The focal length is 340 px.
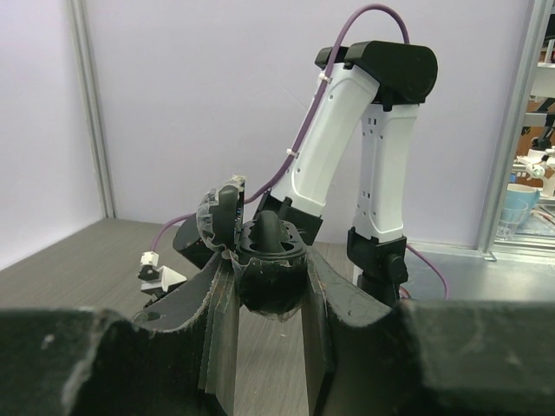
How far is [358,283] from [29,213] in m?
0.753

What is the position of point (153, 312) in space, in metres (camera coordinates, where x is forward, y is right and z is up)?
(0.076, -0.028, -0.023)

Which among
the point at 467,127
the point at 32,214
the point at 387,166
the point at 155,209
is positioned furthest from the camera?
the point at 155,209

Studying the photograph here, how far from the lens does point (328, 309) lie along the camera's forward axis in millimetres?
78

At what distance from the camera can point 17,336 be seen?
0.107 feet

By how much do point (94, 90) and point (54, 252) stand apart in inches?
16.98

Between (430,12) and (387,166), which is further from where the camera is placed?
(430,12)

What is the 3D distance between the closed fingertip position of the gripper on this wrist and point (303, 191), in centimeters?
25.6

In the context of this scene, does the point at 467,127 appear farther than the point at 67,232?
No

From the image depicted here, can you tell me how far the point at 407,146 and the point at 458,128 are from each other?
0.364m

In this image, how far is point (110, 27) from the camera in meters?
0.835

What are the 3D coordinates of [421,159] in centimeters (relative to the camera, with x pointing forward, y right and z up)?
(77.7, 32.7, 11.7)

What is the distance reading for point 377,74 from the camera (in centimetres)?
38.2

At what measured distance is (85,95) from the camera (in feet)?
2.916

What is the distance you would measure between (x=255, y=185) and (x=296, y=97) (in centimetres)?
24.0

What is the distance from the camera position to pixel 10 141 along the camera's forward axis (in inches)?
28.44

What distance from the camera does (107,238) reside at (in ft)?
2.829

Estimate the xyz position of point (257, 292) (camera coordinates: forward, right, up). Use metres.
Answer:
(0.116, -0.007, -0.028)

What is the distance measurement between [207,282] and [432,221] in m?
0.817

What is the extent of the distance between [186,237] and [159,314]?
30.4cm

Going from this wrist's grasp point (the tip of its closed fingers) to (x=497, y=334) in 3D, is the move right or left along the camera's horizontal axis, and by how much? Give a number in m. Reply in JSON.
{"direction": "right", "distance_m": 0.025}

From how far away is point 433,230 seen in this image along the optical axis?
2.700ft

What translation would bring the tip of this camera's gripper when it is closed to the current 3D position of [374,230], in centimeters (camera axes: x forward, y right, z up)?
(34.3, 14.2, -1.1)

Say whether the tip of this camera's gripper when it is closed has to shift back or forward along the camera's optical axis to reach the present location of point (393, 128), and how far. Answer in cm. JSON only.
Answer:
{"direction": "forward", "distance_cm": 29.2}

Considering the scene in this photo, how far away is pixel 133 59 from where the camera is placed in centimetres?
84.9

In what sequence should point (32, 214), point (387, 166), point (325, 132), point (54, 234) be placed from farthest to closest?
point (54, 234) → point (32, 214) → point (387, 166) → point (325, 132)
